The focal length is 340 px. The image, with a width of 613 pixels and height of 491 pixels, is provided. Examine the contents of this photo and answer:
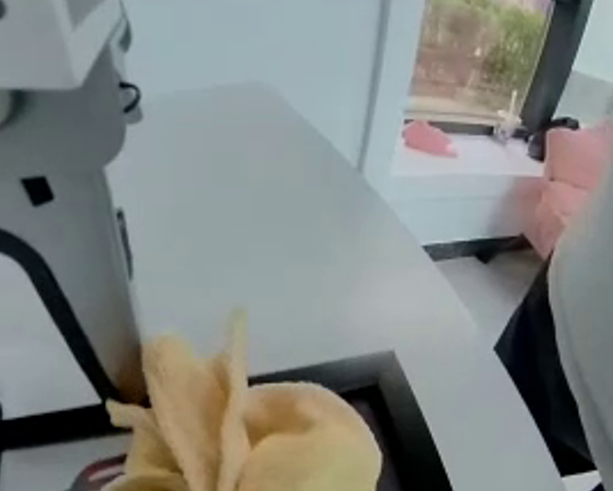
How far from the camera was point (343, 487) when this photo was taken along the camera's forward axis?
96 millimetres

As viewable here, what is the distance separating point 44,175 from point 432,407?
6.50 inches

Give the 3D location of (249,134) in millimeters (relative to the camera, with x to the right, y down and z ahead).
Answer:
(-53, -112, 355)

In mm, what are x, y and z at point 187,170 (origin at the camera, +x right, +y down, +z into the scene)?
(-97, -67, 292)

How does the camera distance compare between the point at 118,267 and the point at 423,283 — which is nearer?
the point at 118,267

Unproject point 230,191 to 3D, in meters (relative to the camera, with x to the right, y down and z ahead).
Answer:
(-0.055, -0.042, 0.267)

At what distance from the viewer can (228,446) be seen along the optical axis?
3.50 inches

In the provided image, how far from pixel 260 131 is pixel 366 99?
633mm

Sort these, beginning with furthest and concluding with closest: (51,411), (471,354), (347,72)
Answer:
(347,72) > (471,354) > (51,411)

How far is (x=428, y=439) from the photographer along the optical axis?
0.412 ft

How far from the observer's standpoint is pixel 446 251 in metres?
1.372

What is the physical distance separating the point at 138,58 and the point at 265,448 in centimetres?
76.5

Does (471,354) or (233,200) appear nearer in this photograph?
(471,354)

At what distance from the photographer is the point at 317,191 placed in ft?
0.901

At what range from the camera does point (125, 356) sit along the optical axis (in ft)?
0.314

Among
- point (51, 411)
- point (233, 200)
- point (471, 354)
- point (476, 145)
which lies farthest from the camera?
point (476, 145)

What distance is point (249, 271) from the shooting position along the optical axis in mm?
199

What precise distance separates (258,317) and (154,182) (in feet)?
0.555

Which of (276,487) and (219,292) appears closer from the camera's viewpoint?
(276,487)

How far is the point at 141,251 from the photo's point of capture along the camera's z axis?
20.7 centimetres

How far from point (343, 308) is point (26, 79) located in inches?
6.48

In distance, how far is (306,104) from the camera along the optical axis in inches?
33.74

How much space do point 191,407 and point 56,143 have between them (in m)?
0.085
